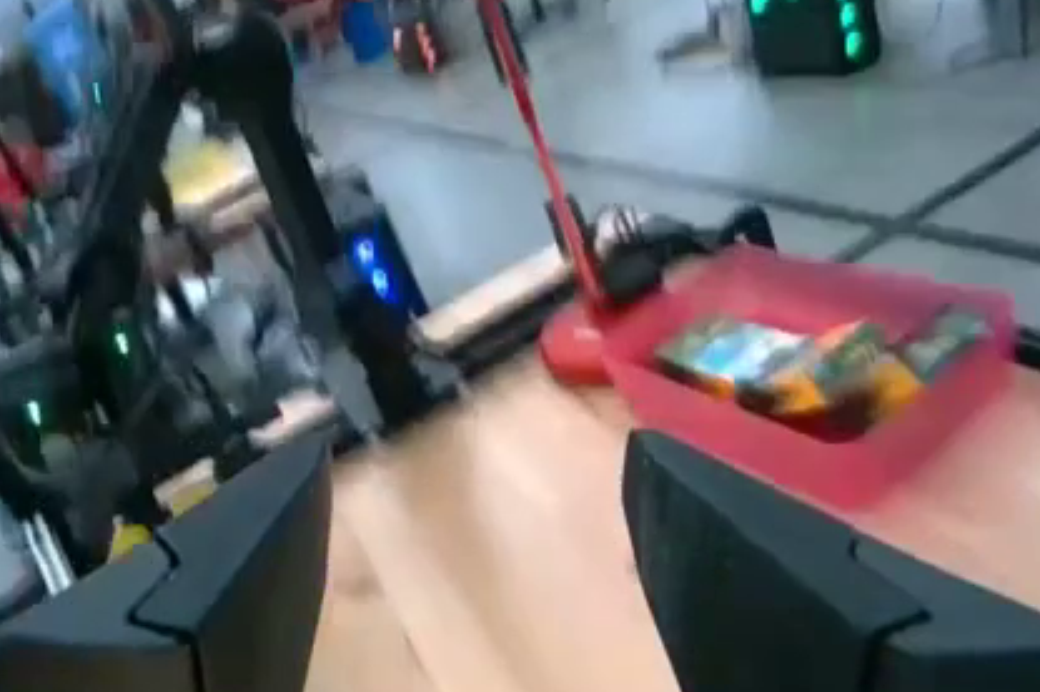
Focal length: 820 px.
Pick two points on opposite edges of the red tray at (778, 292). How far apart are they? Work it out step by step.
Physical size ≈ 28.0 cm
Edge pixels: (604, 341), (979, 410)
Size in the image = √((979 - 604)² + (410 - 341)²) = 381 px
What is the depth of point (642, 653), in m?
0.511
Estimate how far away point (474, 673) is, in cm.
55.1
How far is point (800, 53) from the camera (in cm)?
355.0
